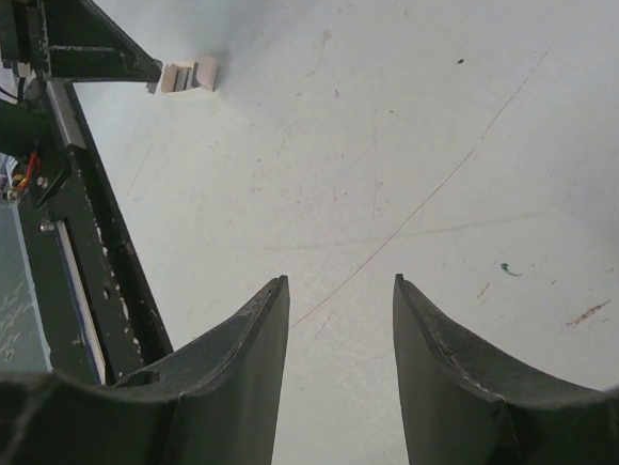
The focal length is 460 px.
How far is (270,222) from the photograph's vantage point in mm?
366

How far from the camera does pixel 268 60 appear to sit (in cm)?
40.9

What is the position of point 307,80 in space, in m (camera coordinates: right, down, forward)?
(-0.001, -0.123, 0.377)

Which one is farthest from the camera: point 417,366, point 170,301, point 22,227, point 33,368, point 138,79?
point 22,227

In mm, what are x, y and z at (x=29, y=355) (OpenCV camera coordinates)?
(-302, 133, 517)

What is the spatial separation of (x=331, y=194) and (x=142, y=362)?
22.9 centimetres

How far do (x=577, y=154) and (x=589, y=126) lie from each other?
0.017 m

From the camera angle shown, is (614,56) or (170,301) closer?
(614,56)

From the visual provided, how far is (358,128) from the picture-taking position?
13.27 inches

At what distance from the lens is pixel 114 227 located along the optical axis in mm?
507

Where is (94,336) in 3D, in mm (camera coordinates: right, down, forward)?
(-208, 101, 462)

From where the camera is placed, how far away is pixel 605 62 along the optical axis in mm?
248

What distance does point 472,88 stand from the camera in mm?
292

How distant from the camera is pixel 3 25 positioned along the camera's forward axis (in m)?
0.311

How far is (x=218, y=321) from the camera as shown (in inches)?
14.78

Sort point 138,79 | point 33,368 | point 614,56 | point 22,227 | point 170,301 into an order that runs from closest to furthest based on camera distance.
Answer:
1. point 614,56
2. point 138,79
3. point 170,301
4. point 33,368
5. point 22,227

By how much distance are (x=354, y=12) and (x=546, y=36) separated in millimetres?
154

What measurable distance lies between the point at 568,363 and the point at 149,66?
36.3cm

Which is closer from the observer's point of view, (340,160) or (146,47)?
(340,160)

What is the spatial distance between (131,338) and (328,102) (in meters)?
0.274

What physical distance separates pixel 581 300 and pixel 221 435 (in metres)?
0.226

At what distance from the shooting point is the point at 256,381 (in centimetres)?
9.2

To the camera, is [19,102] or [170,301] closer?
[170,301]
